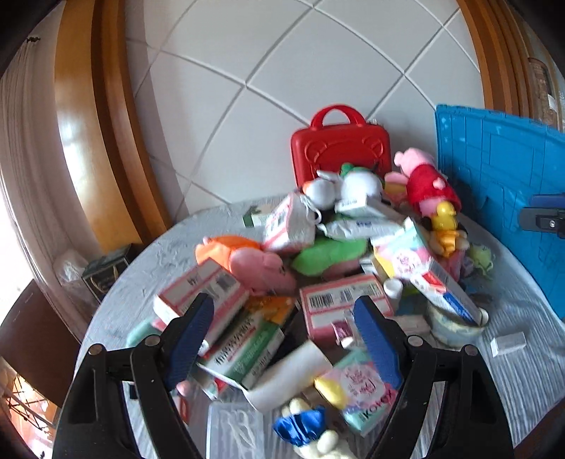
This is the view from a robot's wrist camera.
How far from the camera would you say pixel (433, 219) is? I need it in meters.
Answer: 0.301m.
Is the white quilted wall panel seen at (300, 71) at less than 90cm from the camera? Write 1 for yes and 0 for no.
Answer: 1
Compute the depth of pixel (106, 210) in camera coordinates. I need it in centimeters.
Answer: 68.0cm.
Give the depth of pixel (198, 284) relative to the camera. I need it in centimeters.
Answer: 26.6cm.
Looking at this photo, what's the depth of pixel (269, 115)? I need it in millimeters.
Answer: 665mm.
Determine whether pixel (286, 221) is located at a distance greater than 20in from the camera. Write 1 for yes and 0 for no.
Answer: 0
